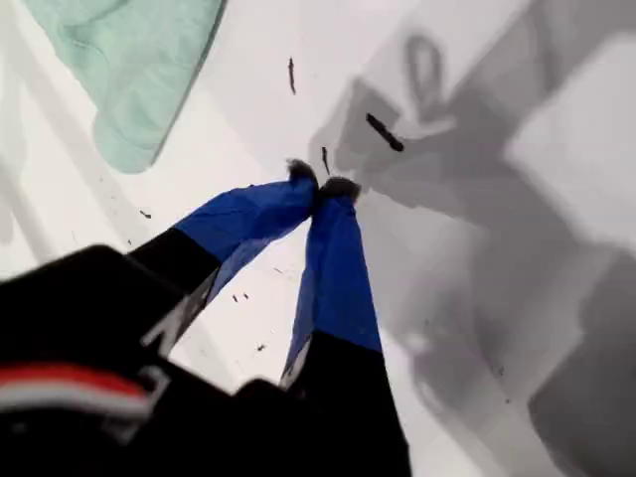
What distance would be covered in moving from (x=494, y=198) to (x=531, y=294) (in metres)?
0.028

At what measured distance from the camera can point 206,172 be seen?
0.216 metres

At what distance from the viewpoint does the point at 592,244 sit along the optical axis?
0.120 meters

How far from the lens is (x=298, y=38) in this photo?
0.527ft

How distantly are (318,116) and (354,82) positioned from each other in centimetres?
1.9

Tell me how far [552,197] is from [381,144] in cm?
5.2

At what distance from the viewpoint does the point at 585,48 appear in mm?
108

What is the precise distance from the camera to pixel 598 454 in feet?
0.440

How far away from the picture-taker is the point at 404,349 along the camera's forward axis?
0.170m

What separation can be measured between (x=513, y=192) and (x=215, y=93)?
0.406 ft

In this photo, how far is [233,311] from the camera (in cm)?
23.6

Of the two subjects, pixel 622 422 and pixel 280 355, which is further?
pixel 280 355

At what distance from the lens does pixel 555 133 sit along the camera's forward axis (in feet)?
0.386

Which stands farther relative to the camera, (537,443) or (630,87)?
(537,443)

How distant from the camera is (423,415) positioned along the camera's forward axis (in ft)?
0.567

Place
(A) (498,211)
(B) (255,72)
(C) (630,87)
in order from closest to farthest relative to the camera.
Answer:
(C) (630,87)
(A) (498,211)
(B) (255,72)

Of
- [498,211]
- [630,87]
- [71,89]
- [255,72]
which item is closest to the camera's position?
[630,87]

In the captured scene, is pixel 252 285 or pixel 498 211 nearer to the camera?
pixel 498 211

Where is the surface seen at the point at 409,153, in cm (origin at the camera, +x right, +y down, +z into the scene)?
(2.8, -2.5, 14.5)

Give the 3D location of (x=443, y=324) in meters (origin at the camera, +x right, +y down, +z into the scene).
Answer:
(0.041, 0.027, 0.156)

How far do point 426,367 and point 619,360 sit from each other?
0.192ft

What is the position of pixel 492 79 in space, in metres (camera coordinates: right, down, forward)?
(0.044, -0.040, 0.123)

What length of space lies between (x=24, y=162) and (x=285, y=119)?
25.8 cm
